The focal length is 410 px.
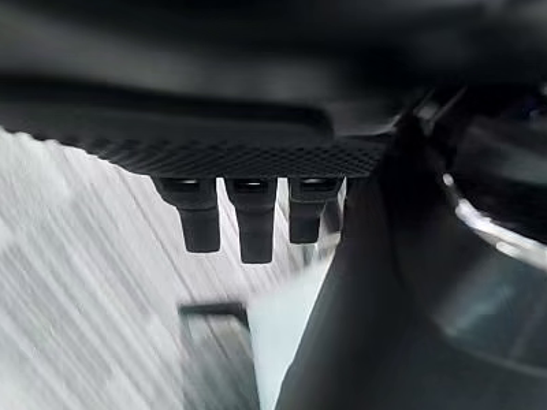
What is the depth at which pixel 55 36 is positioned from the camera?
5.2cm

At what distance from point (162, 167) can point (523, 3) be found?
0.072 m

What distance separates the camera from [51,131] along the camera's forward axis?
69mm

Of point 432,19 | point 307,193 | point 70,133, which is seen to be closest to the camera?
point 432,19

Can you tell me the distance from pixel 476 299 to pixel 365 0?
3.9 cm

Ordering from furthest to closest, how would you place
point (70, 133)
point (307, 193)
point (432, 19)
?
1. point (307, 193)
2. point (70, 133)
3. point (432, 19)

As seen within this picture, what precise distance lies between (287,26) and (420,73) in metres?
0.018

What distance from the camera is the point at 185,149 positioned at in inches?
3.23

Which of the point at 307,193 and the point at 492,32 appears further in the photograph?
the point at 307,193

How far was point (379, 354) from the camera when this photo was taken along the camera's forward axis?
64 millimetres

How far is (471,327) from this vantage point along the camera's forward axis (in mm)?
54

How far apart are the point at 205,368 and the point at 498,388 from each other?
2.921 feet

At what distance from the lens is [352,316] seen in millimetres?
69

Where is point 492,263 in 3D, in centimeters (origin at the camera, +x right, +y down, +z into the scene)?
(2.8, 0.7, 5.1)

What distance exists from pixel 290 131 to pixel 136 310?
0.711 meters

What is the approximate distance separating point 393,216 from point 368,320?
1.7 cm

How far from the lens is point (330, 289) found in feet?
0.254

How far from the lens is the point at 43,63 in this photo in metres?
0.056

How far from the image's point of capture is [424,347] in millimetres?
58

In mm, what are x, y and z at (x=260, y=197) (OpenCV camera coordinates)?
(-4, -2, 142)

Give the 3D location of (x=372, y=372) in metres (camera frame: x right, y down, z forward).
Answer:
(0.016, 0.027, 0.065)

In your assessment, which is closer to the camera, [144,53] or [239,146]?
[144,53]

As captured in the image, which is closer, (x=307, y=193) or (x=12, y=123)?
(x=12, y=123)
